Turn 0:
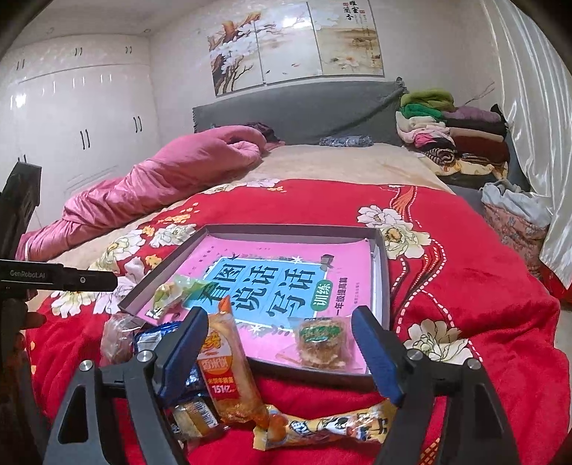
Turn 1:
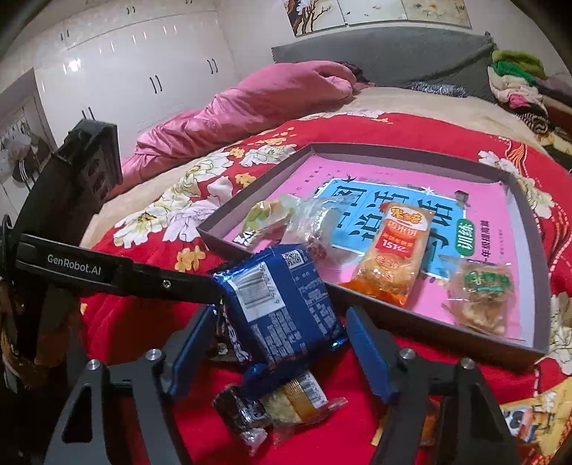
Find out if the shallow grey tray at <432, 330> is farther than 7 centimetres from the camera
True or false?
true

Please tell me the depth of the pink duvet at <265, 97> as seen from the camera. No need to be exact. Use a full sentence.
The distance between the camera and the pink duvet at <265, 97> comes out to 67 centimetres.

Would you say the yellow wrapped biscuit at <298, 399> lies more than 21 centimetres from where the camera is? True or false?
false

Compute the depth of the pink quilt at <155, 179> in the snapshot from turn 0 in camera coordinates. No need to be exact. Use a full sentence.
The pink quilt at <155, 179> in the snapshot from turn 0 has a depth from the camera of 71 centimetres.

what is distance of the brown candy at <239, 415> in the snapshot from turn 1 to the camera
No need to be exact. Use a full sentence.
Looking through the camera, the brown candy at <239, 415> in the snapshot from turn 1 is about 9 centimetres away.

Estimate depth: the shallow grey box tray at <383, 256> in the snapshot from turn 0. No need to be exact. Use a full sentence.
From where the picture was taken, the shallow grey box tray at <383, 256> in the snapshot from turn 0 is about 25 centimetres away.

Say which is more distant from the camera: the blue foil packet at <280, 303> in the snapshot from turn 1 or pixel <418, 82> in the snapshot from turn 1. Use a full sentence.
Of the blue foil packet at <280, 303> in the snapshot from turn 1 and pixel <418, 82> in the snapshot from turn 1, the more distant from the viewpoint is pixel <418, 82> in the snapshot from turn 1.

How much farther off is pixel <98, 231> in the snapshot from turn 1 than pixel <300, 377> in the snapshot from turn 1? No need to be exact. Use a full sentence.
How much farther pixel <98, 231> in the snapshot from turn 1 is than pixel <300, 377> in the snapshot from turn 1 from the camera: 34 centimetres.

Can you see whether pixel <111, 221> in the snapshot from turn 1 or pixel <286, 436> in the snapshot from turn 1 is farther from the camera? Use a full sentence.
Measured from the camera, the farther of pixel <111, 221> in the snapshot from turn 1 and pixel <286, 436> in the snapshot from turn 1 is pixel <111, 221> in the snapshot from turn 1.

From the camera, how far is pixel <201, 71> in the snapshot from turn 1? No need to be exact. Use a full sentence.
Seen from the camera, pixel <201, 71> in the snapshot from turn 1 lies at a depth of 201 centimetres.

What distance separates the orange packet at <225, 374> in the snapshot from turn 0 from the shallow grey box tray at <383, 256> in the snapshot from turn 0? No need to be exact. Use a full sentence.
Measured point to point, the orange packet at <225, 374> in the snapshot from turn 0 and the shallow grey box tray at <383, 256> in the snapshot from turn 0 are 21 centimetres apart.

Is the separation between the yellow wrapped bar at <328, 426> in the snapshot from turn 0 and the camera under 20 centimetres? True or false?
true

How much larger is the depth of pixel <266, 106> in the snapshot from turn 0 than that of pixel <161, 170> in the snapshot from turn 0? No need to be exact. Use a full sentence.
The extra depth of pixel <266, 106> in the snapshot from turn 0 over pixel <161, 170> in the snapshot from turn 0 is 124 centimetres.

